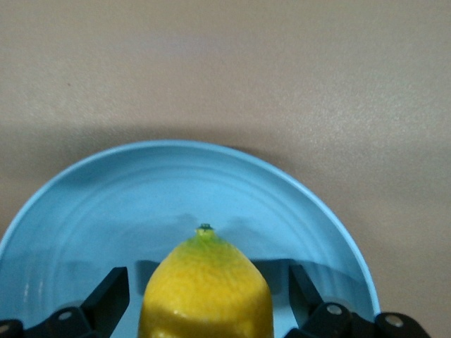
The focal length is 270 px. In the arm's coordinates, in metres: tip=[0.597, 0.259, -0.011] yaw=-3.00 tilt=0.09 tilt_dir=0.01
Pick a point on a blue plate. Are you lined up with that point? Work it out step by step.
Blue plate: pixel (121, 207)
Spot straight below the gripper: (209, 269)
Error right in the picture ≈ -0.045 m
Error up in the picture ≈ 0.042 m
Picture right, in the arm's axes = (cos(yaw), sin(yaw)) = (cos(-3.00), sin(-3.00)) = (-0.990, -0.141)
Picture up, in the arm's axes = (-sin(yaw), cos(yaw)) = (0.141, -0.990)
Move = error right * picture right + error up * picture up = -0.045 * (-0.990, -0.141) + 0.042 * (0.141, -0.990) = (0.050, -0.035) m
Goal = tip + move = (0.597, 0.259) + (0.050, -0.035) = (0.647, 0.224) m
Distance to move = sqrt(0.050^2 + (-0.035)^2) = 0.061 m
Lined up (within 0.02 m)? 0.061 >= 0.02, so no
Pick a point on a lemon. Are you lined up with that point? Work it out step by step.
Lemon: pixel (206, 292)
Spot straight below the gripper: (209, 269)
Error right in the picture ≈ 0.008 m
Error up in the picture ≈ 0.019 m, after correcting for the viewing angle (in raw pixels, the point is below the landing spot)
Picture right, in the arm's axes = (cos(yaw), sin(yaw)) = (cos(-3.00), sin(-3.00)) = (-0.990, -0.141)
Picture up, in the arm's axes = (-sin(yaw), cos(yaw)) = (0.141, -0.990)
Move = error right * picture right + error up * picture up = 0.008 * (-0.990, -0.141) + 0.019 * (0.141, -0.990) = (-0.005, -0.020) m
Goal = tip + move = (0.597, 0.259) + (-0.005, -0.020) = (0.592, 0.239) m
Distance to move = sqrt((-0.005)^2 + (-0.020)^2) = 0.021 m
Lined up (within 0.02 m)? 0.021 >= 0.02, so no
